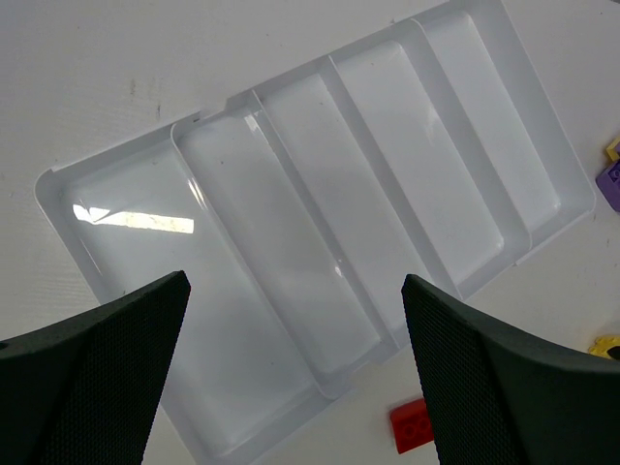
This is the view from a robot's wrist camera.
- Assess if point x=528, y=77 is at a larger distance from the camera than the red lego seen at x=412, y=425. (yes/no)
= yes
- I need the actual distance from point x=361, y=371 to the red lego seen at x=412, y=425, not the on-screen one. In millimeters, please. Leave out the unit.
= 67
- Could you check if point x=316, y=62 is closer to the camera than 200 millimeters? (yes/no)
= no
